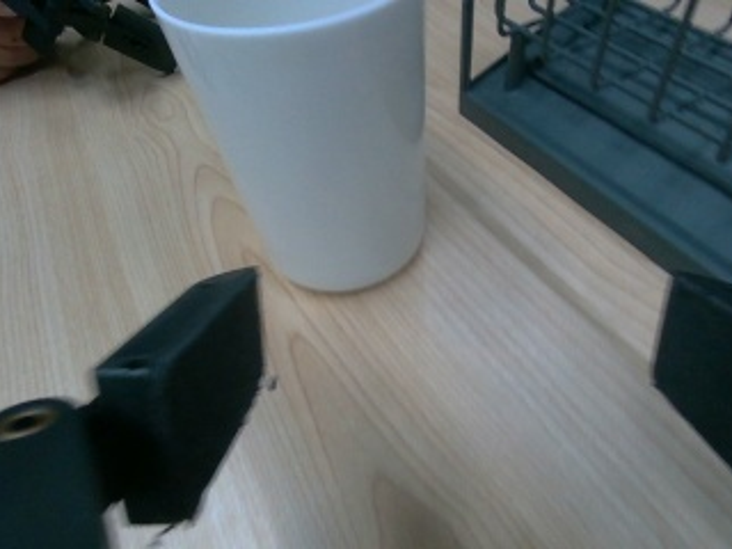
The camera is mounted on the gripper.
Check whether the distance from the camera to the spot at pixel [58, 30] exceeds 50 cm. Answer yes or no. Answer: no
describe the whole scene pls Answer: A plain white cup stands upright on a light wood-grain surface, and a dark wire rack on a tray-like base is partly visible at the upper right. Black gripper fingers show at the lower left and right edges, open with nothing between their tips. Some dark object is cut off at the top left, and the image is a bit blurry.
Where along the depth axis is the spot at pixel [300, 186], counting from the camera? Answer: 15 cm
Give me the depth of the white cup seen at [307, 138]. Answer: 13 cm
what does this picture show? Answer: A wrist or gripper camera view of a white cup standing on a light wood-grain surface, with part of a dark wire rack at the upper right.
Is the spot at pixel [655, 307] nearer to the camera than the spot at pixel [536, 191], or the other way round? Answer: the spot at pixel [655, 307]
